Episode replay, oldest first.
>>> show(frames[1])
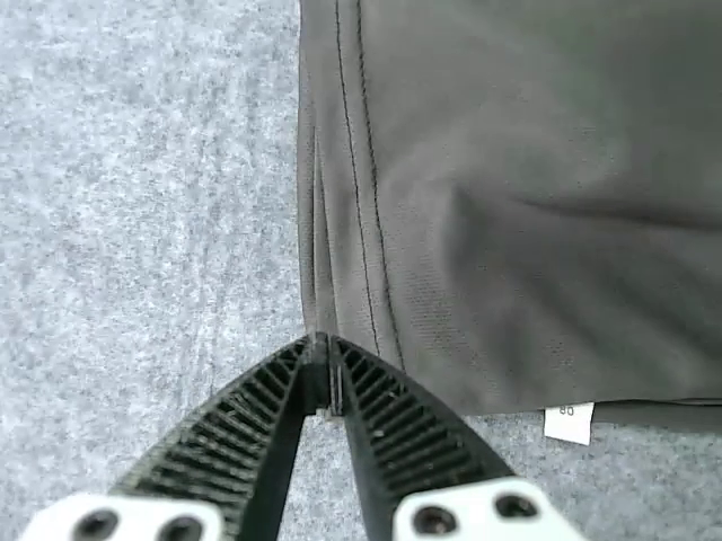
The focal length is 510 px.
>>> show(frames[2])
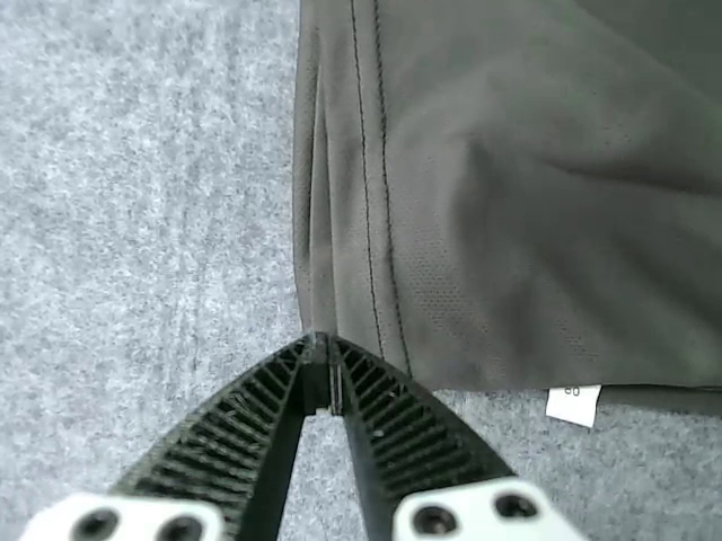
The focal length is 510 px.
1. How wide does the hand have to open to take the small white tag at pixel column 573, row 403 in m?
Side to side, the width of the small white tag at pixel column 573, row 403 is about 0.015m.
